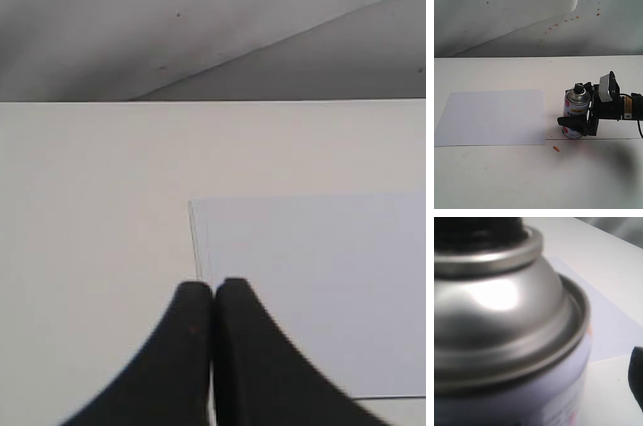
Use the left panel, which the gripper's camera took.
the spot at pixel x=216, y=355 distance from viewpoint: 10 centimeters.
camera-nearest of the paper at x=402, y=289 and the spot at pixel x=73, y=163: The paper at x=402, y=289.
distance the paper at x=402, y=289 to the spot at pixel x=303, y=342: 9 centimeters.
